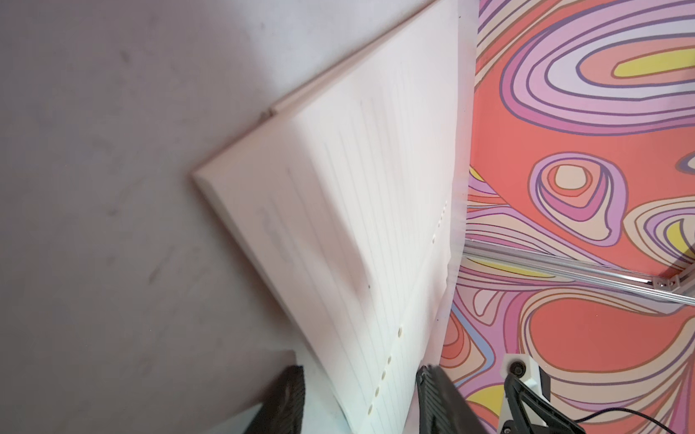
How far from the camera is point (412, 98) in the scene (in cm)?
14.1

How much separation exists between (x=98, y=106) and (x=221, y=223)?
2.6cm

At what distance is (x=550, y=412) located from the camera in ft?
0.704

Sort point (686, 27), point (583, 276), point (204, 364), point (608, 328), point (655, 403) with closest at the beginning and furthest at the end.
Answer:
point (204, 364)
point (686, 27)
point (655, 403)
point (608, 328)
point (583, 276)

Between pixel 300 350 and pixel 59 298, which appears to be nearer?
pixel 59 298

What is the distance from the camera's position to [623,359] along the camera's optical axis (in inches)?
21.26

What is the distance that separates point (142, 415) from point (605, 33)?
51.8 centimetres

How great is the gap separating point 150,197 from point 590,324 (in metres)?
0.825

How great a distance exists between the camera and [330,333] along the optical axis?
105mm

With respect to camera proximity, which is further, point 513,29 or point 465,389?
point 465,389

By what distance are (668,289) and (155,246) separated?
2.959 ft

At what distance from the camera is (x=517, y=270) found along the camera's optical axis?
2.315 ft

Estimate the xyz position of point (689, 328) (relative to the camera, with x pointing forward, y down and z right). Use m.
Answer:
(0.538, 0.217, 0.710)

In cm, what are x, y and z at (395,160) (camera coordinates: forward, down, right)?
(13.3, -2.5, 2.3)

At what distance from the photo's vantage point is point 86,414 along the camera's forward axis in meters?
0.044

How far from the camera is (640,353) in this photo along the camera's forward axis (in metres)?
0.537

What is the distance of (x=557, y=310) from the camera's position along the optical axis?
62.8 centimetres

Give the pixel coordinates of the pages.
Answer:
(350, 215)
